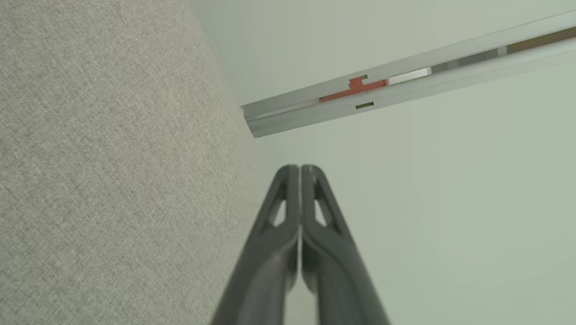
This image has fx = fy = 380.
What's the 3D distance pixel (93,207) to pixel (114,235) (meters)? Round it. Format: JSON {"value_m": 0.02}
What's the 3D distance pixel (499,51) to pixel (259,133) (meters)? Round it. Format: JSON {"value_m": 0.47}
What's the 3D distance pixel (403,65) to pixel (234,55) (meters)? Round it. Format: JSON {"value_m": 0.32}
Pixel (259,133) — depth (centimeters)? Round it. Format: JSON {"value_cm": 81}
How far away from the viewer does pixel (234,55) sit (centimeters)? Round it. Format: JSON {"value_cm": 73}
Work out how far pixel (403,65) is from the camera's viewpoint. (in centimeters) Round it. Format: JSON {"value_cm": 70}
